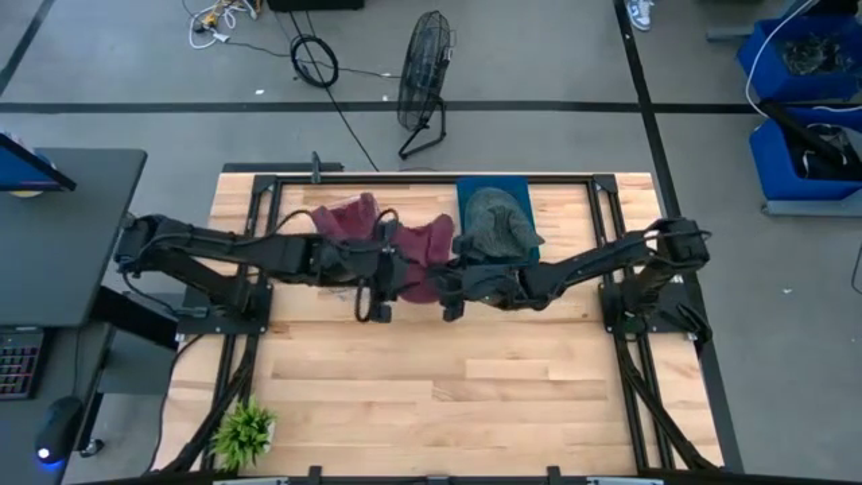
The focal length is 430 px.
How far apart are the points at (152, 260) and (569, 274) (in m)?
0.67
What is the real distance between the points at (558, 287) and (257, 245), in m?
0.51
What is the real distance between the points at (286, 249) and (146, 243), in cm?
22.7
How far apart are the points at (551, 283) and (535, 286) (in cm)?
3.0
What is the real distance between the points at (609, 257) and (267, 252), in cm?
54.6
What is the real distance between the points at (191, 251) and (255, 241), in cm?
9.1
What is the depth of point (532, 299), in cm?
77.4
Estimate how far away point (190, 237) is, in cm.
65.2
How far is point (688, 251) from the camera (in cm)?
66.4
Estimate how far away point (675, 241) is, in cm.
68.1
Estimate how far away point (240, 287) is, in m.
0.90
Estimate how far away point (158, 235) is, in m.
0.64
